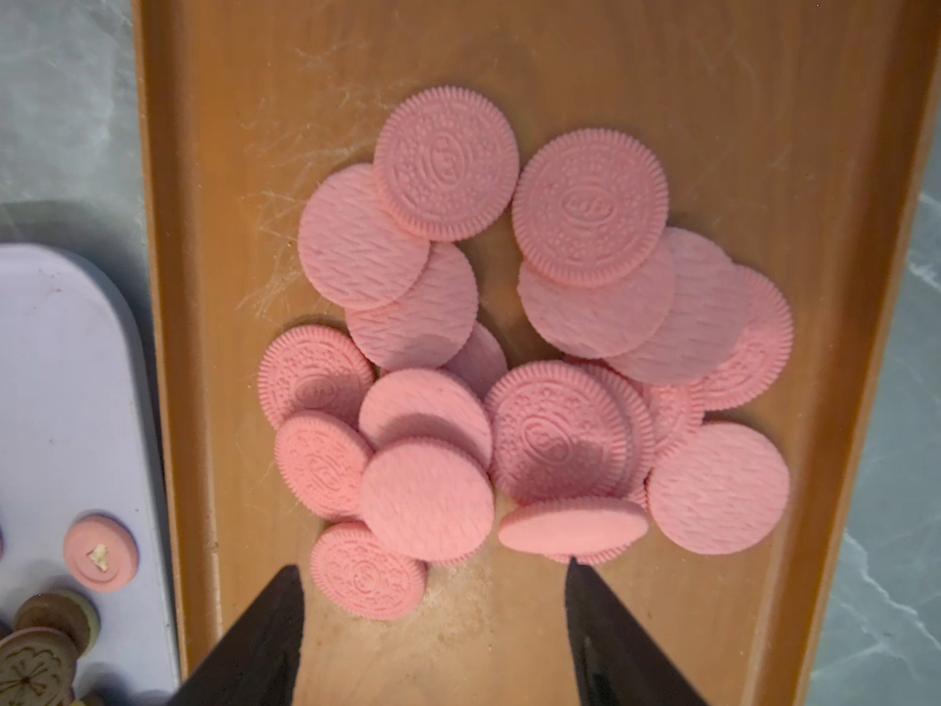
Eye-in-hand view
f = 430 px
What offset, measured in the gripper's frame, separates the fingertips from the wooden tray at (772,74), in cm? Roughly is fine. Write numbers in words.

Nine centimetres to the right, ten centimetres up, eight centimetres forward.

